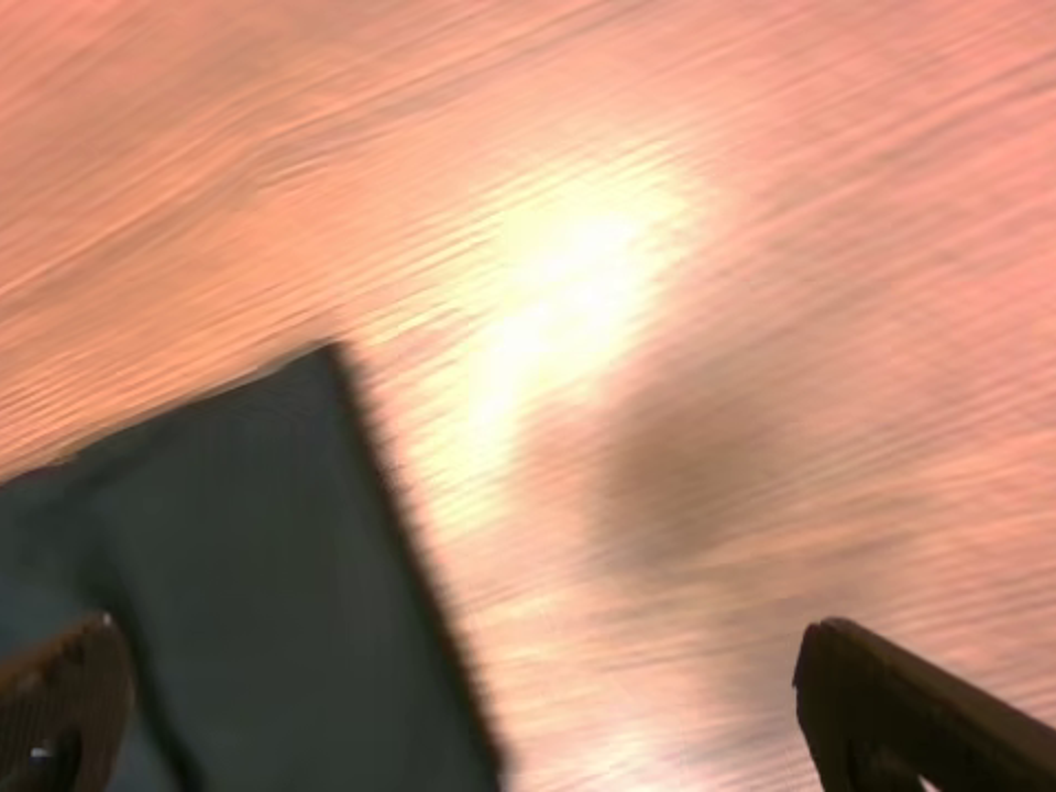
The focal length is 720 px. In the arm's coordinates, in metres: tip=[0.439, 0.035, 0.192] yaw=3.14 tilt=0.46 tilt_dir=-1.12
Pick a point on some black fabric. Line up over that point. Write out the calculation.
Black fabric: pixel (212, 529)
Where the gripper would land: (568, 469)
Gap right in the picture ≈ -0.161 m
Gap up in the picture ≈ -0.033 m
Picture right, in the arm's axes = (cos(yaw), sin(yaw)) = (cos(3.14), sin(3.14)) = (-1.000, 0.002)
Picture up, in the arm's axes = (-sin(yaw), cos(yaw)) = (-0.002, -1.000)
Move = gap right * picture right + gap up * picture up = -0.161 * (-1.000, 0.002) + (-0.033) * (-0.002, -1.000) = (0.161, 0.033) m
Target = tip + move = (0.439, 0.035) + (0.161, 0.033) = (0.600, 0.068) m
Distance to move = sqrt(0.161^2 + 0.033^2) = 0.164 m
Lined up to begin with (within 0.02 m)? 0.164 >= 0.02, so no
